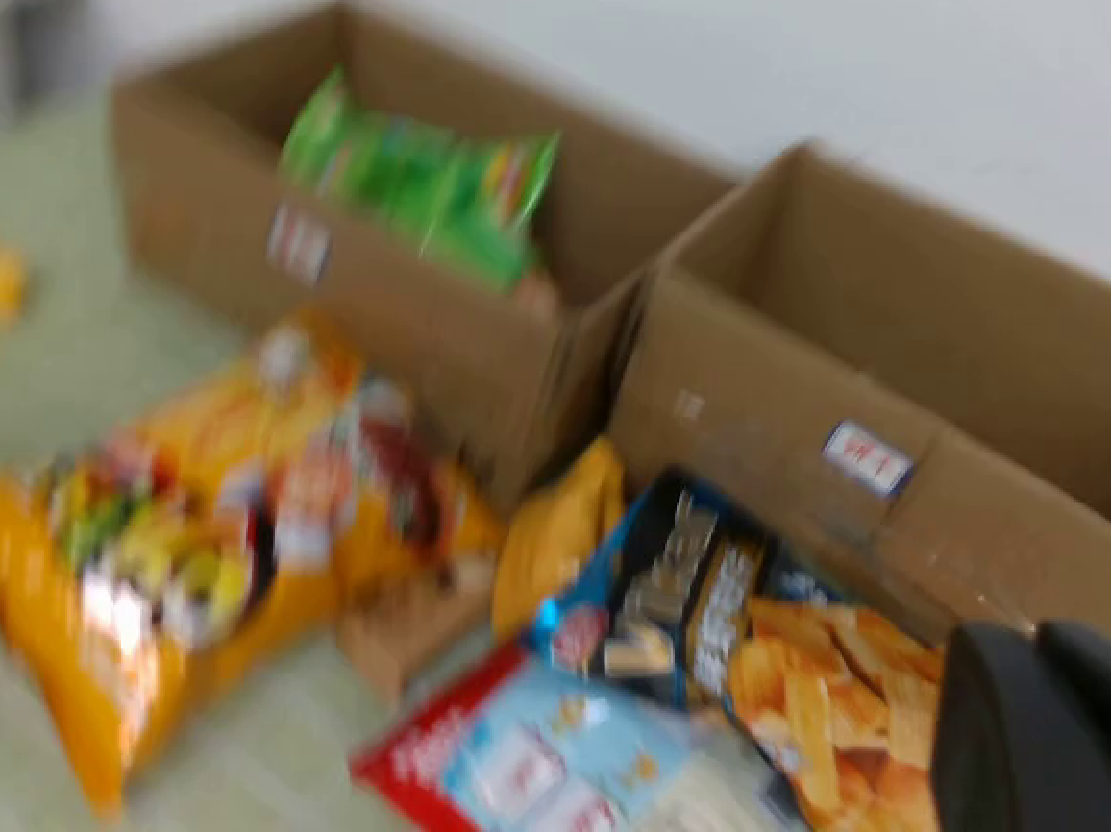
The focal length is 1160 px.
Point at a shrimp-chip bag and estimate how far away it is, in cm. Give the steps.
Pixel: (147, 567)
Edge pixels: (24, 659), (406, 393)
Size in pixels = sqrt((406 - 24)^2 + (659 - 393)^2) = 465 px
True size ≈ 21.4 cm
Depth = focal length * true size / size in pixels = 1160 * 21.4 / 465 = 53.4 cm
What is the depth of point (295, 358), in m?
0.59
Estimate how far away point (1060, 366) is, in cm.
64.9
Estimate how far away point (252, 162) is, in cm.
61.8
